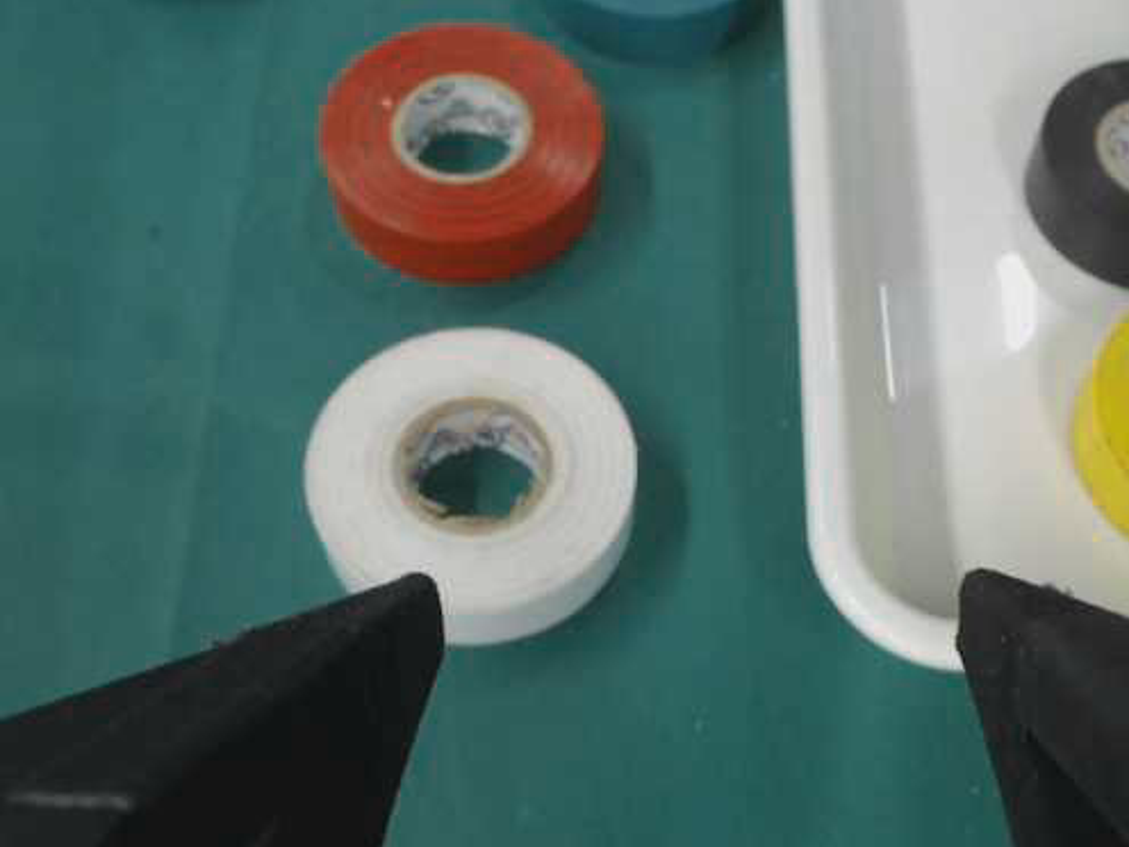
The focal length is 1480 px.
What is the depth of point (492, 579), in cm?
32.6
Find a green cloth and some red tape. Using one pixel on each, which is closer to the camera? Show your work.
Green cloth: at (690, 816), depth ≈ 32.4 cm
Red tape: at (451, 228), depth ≈ 36.9 cm
Depths: 32.4 < 36.9
Answer: green cloth
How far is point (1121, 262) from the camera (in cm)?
39.0
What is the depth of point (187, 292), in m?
0.376
